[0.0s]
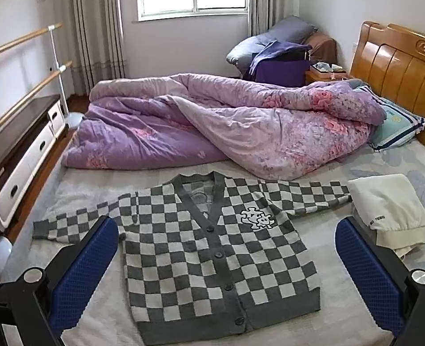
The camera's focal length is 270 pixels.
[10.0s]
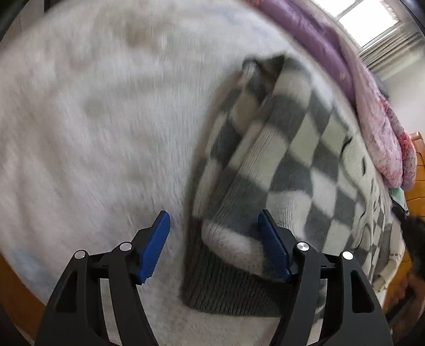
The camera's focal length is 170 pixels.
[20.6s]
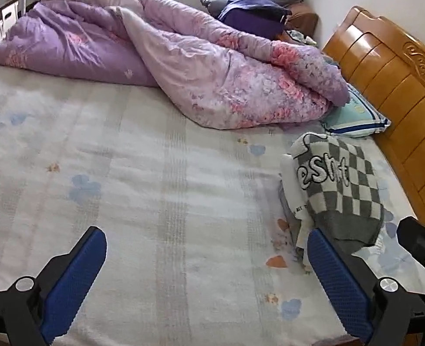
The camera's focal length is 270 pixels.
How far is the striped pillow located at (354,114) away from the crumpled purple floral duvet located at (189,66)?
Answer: Roughly 79 cm
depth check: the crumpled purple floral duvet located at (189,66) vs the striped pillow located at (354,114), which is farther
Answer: The striped pillow
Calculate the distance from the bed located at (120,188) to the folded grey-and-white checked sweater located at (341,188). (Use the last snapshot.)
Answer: Roughly 52 cm
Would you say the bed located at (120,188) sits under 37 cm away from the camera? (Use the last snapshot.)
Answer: No
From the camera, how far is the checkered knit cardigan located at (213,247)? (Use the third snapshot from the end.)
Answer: Roughly 80 cm
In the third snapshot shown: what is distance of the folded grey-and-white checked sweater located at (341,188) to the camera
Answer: Roughly 58 cm
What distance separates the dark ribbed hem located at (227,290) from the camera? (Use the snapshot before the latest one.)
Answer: Roughly 10 cm
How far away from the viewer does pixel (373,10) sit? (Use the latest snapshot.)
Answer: Roughly 134 cm
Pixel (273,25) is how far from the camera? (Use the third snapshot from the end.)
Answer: Roughly 287 cm
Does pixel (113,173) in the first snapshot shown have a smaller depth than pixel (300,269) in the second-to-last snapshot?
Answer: No
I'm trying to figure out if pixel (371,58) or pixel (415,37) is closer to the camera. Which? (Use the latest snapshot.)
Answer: Pixel (415,37)
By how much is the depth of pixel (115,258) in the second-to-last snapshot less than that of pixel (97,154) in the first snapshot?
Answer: 105 cm
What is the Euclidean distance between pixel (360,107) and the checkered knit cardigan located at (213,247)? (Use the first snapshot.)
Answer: Roughly 87 cm
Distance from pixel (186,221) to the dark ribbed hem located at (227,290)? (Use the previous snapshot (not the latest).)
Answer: Roughly 6 cm
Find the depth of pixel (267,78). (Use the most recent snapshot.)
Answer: Roughly 93 cm
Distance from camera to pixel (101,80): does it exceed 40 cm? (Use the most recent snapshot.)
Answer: Yes
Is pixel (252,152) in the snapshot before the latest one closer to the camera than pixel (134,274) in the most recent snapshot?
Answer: Yes
